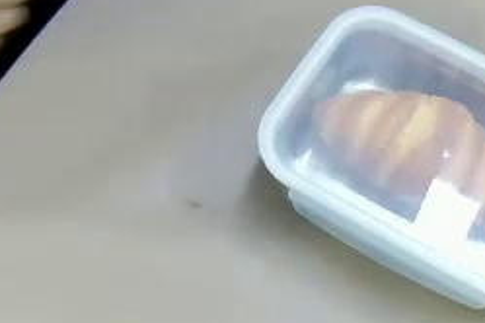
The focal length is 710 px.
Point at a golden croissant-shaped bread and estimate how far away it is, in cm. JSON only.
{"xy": [402, 143], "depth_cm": 40.6}
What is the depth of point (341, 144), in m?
0.420
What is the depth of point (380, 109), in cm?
41.5
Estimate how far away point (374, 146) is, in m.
0.410
